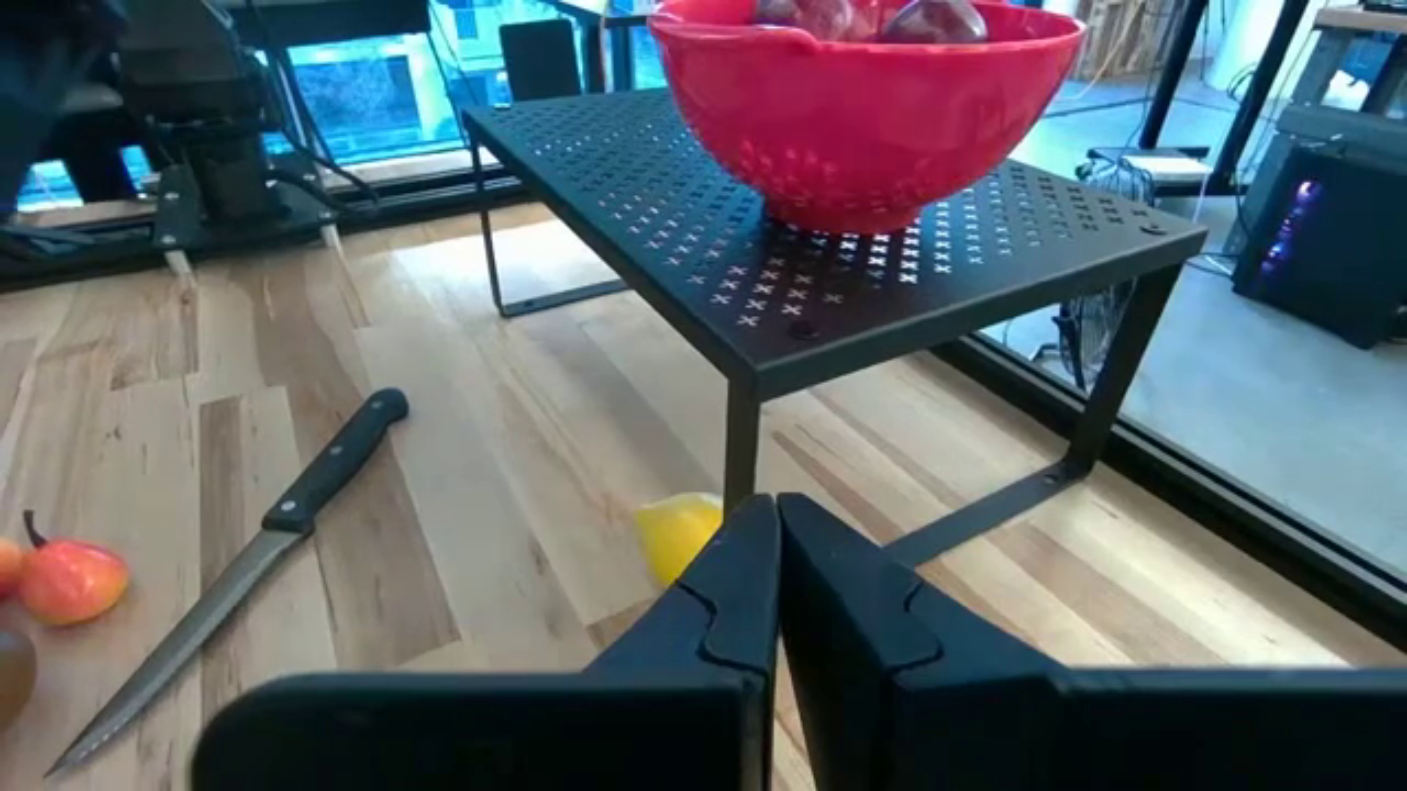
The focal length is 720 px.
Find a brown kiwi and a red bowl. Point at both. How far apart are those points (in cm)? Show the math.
Brown kiwi: at (16, 649), depth ≈ 24.1 cm
Red bowl: at (858, 130), depth ≈ 21.2 cm
Offset in the image plane ≈ 32.5 cm
Depth offset = 24.1 - 21.2 = 2.9 cm
Straight-line distance = √(offset in the image plane² + depth offset²) = √(32.5² + 2.9²) = 32.6 cm
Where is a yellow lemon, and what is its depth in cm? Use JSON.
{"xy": [682, 519], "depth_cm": 28.8}
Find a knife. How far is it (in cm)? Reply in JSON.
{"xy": [335, 469], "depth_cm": 34.5}
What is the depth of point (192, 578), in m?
0.300
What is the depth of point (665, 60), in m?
0.226
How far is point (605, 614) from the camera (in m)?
0.292
